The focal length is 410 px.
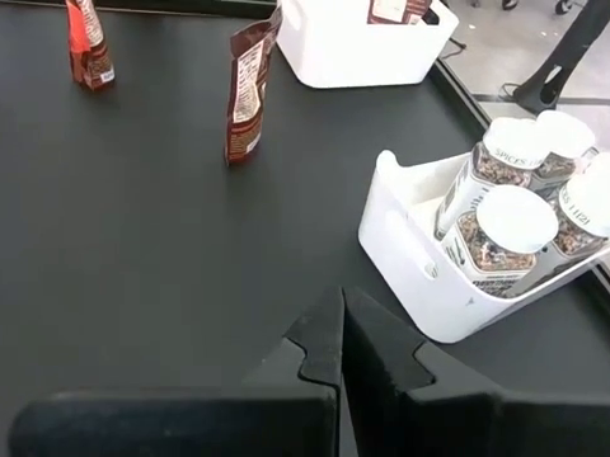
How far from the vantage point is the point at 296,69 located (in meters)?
0.489

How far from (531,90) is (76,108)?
2337 millimetres

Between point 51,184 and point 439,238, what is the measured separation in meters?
0.326

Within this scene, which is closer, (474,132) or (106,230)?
(106,230)

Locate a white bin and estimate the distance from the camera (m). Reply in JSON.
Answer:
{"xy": [360, 46], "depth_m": 0.460}

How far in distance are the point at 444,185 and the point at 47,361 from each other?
1.107 feet

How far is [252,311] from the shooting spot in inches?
11.63

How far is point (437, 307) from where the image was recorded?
0.921 ft

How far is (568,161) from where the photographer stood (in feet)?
1.059

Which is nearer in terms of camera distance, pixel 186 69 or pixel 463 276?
pixel 463 276

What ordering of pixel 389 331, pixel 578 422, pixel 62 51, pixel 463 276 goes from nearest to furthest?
pixel 578 422, pixel 389 331, pixel 463 276, pixel 62 51

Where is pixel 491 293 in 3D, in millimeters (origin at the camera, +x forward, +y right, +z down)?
(269, 122, 43)

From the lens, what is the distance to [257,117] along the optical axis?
0.361 m

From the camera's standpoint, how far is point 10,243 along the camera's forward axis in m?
0.291

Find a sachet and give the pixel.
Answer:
(397, 10)

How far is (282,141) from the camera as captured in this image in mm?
419

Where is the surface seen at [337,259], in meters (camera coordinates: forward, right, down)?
(0.340, 0.027, 0.026)

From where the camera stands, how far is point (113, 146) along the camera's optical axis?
0.368 metres

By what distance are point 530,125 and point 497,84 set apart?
2.284 m
